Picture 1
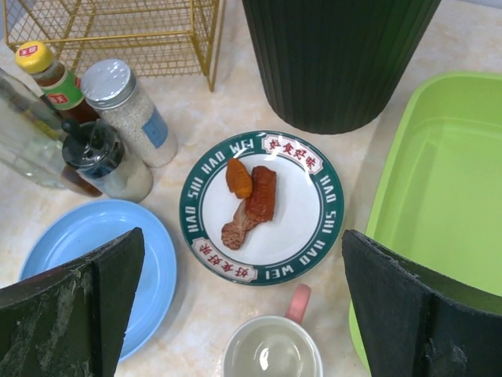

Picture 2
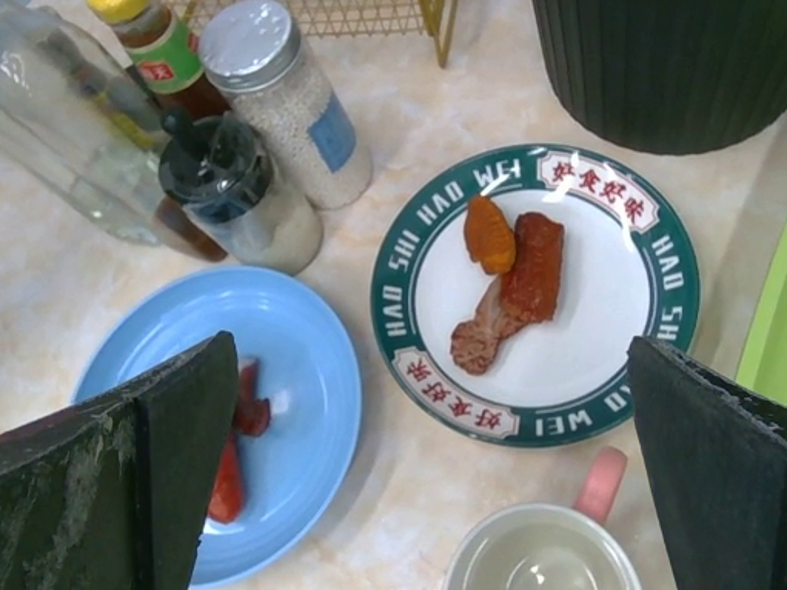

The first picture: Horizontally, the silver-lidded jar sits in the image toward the left.
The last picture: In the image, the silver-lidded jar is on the left.
